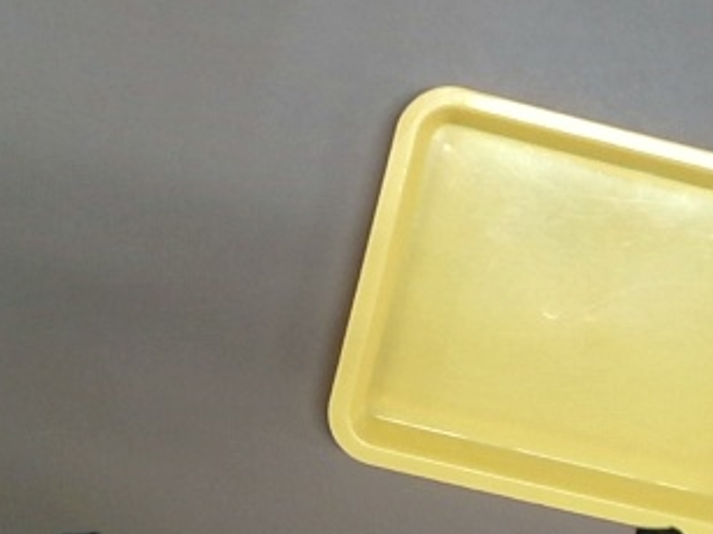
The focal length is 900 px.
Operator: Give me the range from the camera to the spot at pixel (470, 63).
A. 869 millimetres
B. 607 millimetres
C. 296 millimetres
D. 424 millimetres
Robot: B.
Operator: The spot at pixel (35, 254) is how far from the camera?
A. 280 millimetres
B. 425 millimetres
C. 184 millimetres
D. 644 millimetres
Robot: D.
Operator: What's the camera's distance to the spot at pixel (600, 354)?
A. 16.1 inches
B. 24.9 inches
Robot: B.
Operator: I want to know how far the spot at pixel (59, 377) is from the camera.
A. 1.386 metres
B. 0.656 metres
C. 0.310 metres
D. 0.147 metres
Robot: B.
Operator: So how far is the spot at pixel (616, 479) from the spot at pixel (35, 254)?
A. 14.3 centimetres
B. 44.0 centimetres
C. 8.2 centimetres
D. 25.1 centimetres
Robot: B.
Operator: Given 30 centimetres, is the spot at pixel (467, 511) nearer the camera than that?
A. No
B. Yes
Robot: A.
